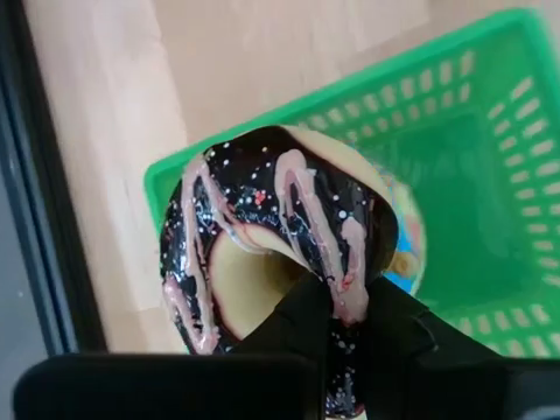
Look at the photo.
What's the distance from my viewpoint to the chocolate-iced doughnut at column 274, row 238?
87 millimeters

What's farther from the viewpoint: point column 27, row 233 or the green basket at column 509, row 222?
Point column 27, row 233

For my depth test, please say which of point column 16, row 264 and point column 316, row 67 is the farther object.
Point column 16, row 264

